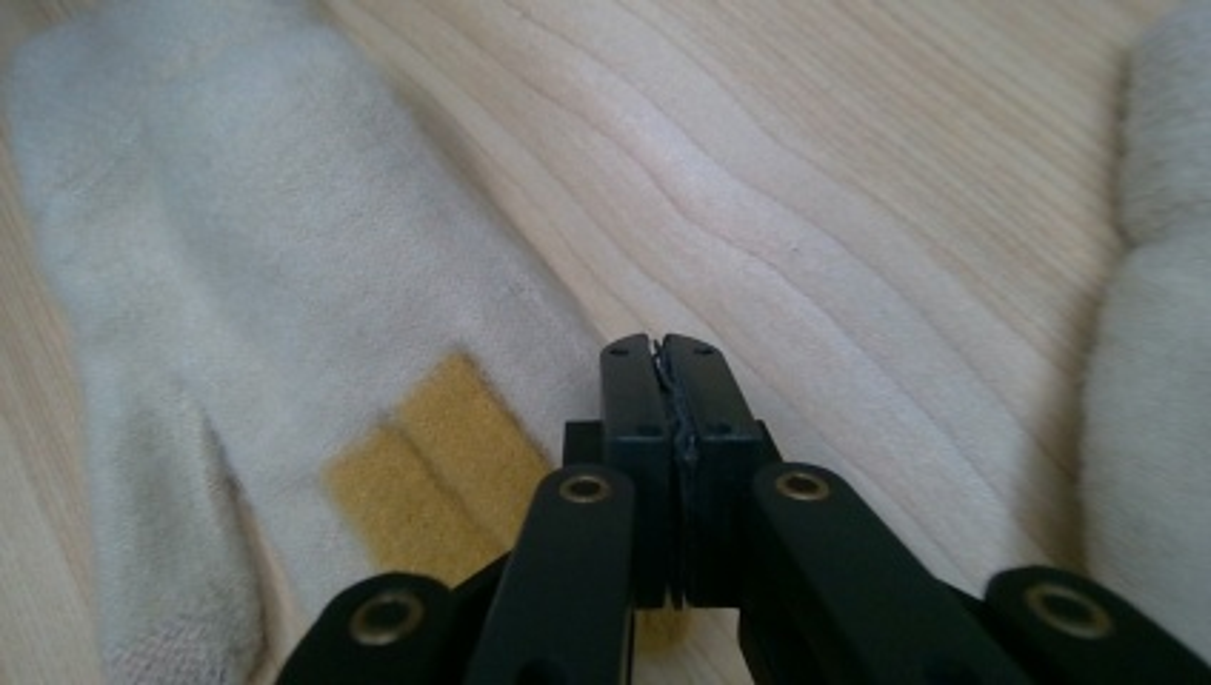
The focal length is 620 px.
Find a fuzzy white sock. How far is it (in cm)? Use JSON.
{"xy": [278, 261], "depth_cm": 11.5}
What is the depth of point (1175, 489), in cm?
11.0
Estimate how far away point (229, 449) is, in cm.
12.5
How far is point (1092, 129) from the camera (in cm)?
13.1
